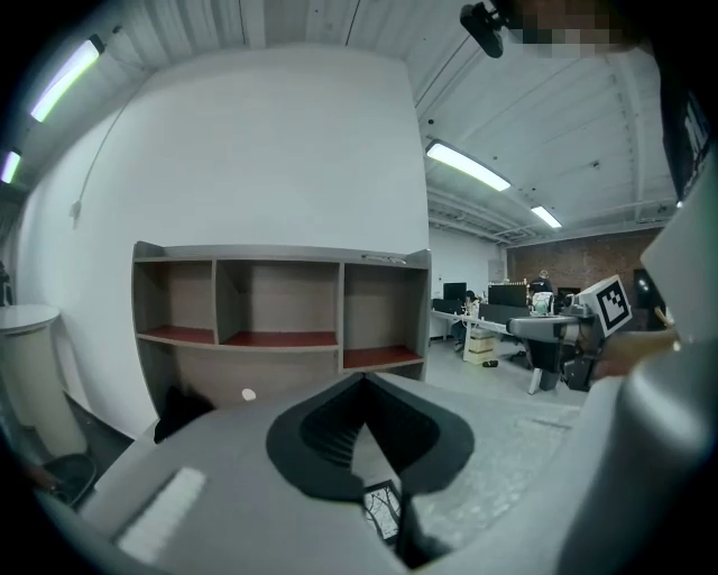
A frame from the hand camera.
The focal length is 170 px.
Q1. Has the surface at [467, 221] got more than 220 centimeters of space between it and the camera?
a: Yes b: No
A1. a

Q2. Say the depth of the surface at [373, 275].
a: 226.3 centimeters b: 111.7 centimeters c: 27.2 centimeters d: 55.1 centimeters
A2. d

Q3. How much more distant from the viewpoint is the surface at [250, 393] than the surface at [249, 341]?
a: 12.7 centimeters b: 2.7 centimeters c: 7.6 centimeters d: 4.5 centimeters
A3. c

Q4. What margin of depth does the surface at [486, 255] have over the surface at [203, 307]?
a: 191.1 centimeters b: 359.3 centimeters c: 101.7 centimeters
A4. b

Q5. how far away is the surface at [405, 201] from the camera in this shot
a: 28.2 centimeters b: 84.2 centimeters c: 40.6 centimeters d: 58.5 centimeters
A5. d

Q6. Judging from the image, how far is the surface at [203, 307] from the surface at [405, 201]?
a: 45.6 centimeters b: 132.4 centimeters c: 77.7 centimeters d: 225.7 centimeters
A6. c

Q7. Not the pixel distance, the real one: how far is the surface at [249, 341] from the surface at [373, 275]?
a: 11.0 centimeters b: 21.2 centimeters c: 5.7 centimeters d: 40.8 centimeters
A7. d

